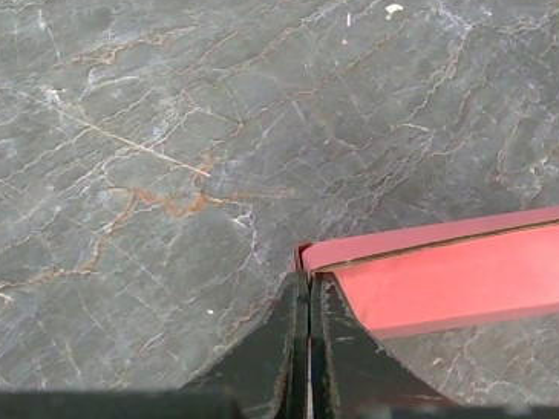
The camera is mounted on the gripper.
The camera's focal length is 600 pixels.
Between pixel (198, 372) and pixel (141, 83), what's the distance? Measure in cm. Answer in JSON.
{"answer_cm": 12.8}
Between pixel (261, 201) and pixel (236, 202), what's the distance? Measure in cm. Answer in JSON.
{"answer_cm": 1.0}
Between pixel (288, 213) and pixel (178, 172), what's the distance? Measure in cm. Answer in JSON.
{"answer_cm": 4.9}
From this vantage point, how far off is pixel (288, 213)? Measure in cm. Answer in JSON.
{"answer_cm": 24.6}
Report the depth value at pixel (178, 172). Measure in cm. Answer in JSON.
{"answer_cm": 25.3}
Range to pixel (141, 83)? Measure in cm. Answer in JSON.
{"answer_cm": 26.9}
